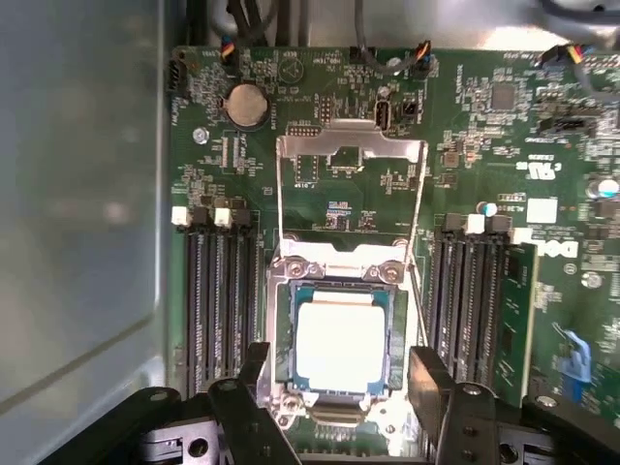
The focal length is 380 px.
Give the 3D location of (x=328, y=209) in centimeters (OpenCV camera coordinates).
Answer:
(0.9, -1.4, 19.0)

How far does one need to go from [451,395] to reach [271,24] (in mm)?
192

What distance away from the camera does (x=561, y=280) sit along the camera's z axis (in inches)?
7.31

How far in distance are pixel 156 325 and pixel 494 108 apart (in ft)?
0.643

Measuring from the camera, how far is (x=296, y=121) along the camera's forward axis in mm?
188

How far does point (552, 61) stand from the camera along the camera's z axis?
0.566 feet

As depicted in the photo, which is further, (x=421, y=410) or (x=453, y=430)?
(x=421, y=410)

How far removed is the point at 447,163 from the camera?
183mm

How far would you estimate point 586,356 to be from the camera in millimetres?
173

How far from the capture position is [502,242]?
6.90 inches

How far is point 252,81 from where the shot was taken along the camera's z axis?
7.30 inches

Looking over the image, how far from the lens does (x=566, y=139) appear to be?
0.590 feet

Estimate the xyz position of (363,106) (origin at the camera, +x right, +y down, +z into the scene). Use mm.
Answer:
(26, -63, 185)

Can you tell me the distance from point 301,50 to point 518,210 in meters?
0.131

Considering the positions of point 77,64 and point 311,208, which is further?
point 311,208

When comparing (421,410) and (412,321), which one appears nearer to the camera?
(421,410)

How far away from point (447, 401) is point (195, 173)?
0.152 meters

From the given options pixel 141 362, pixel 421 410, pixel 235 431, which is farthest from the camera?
pixel 141 362

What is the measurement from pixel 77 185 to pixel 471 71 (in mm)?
175

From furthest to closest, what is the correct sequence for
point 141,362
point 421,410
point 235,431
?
point 141,362 > point 421,410 > point 235,431

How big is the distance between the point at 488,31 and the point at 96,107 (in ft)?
0.609

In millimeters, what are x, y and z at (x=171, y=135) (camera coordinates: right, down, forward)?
(-70, -51, 192)

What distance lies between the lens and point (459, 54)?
18.1cm
